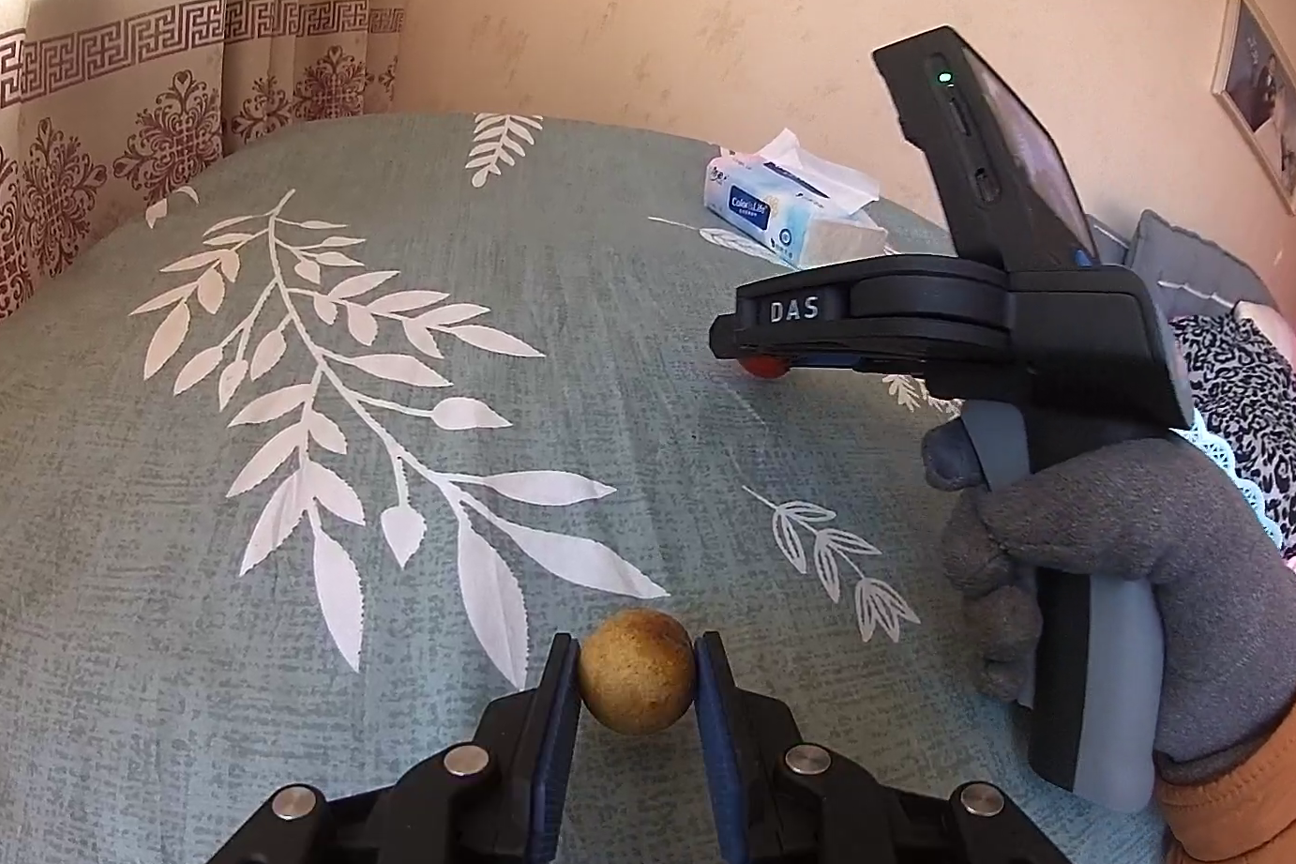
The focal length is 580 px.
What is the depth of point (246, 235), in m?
0.254
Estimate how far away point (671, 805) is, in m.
0.121
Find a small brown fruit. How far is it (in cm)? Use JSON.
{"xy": [634, 660], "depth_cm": 10.7}
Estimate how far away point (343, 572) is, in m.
0.146
